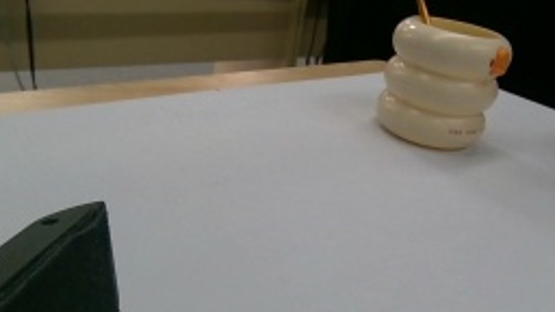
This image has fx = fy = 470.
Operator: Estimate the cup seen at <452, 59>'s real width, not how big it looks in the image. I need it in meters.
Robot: approx. 0.098 m
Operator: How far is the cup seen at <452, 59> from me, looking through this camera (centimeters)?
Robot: approx. 38.1 cm
